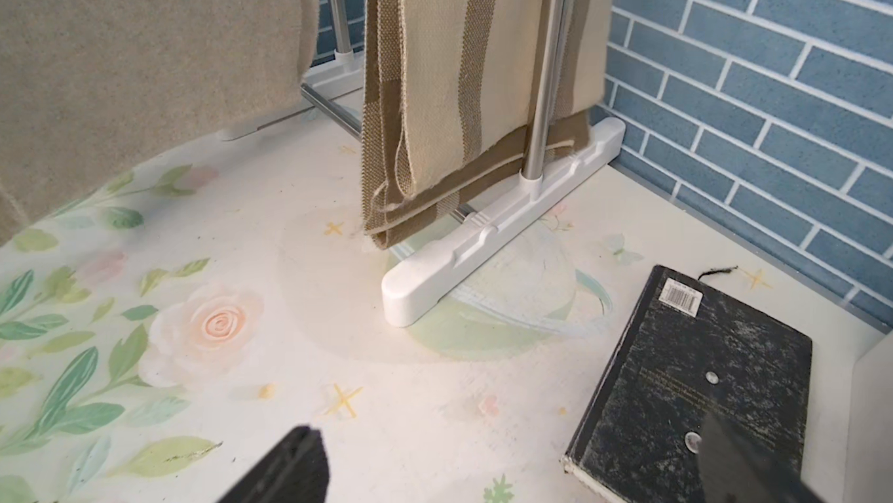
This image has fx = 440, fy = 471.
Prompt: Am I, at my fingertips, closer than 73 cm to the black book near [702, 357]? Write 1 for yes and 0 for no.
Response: 1

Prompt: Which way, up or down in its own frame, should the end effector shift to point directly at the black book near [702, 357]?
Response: down

